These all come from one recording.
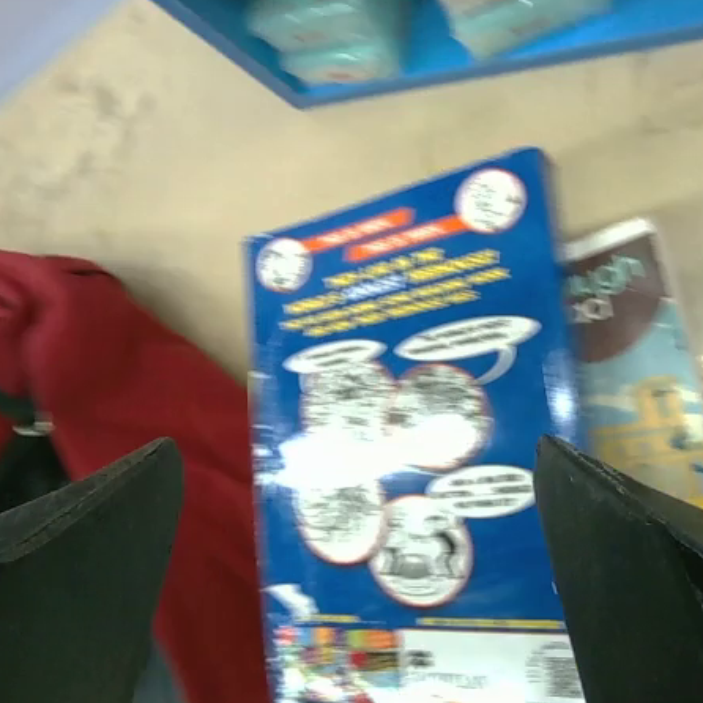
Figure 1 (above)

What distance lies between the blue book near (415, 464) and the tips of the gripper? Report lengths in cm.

7.9 centimetres away.

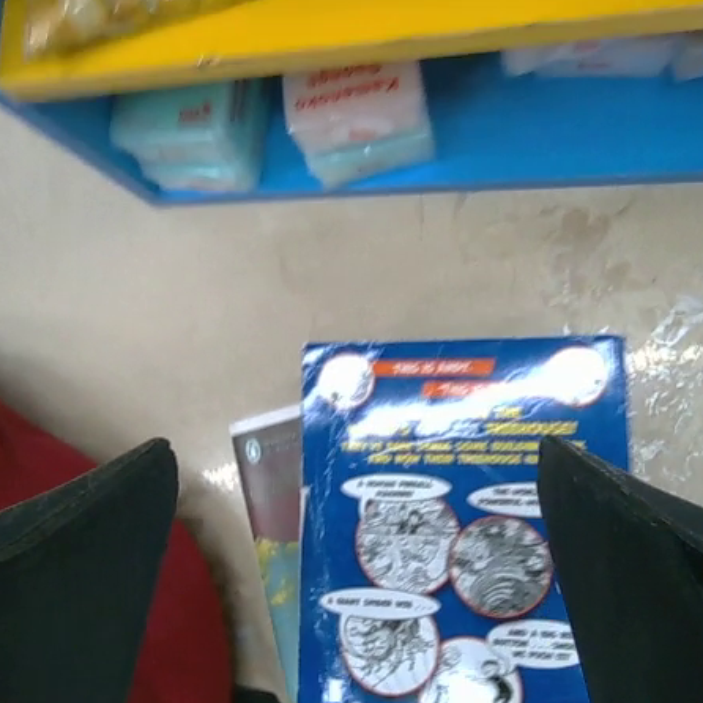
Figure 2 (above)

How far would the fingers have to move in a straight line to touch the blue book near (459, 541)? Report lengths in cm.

approx 11.2 centimetres

